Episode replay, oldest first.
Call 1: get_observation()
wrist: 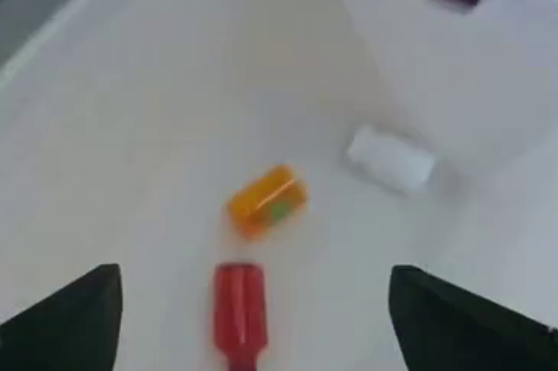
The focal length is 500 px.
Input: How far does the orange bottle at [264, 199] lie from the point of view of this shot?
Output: 43.4 centimeters
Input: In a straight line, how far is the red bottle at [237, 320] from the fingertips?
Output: 30.0 centimeters
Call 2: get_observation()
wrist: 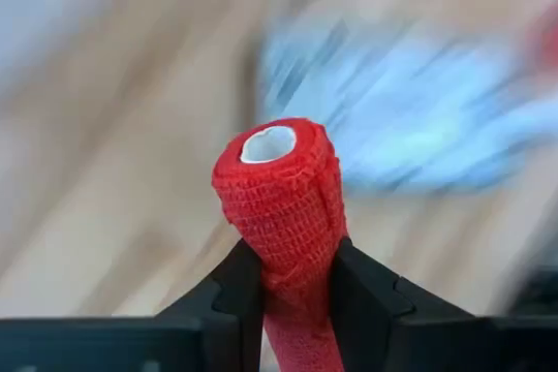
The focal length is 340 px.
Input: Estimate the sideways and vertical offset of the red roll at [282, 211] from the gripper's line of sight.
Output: left: 0.6 centimeters / up: 2.4 centimeters
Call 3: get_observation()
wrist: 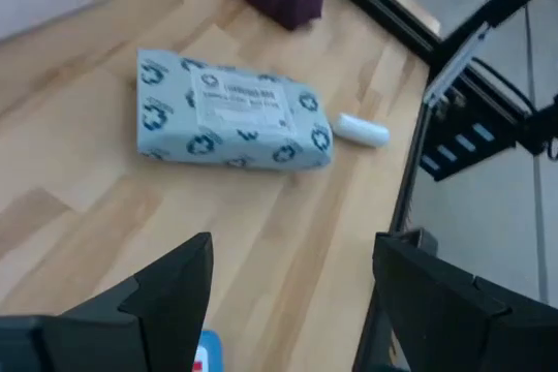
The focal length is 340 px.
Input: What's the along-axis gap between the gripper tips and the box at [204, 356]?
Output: 8.4 centimeters
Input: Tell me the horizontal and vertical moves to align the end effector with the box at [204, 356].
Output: left: 5.2 centimeters / down: 13.6 centimeters
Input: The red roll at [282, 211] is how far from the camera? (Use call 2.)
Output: 7.7 centimeters
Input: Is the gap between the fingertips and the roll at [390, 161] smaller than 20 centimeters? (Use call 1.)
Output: no
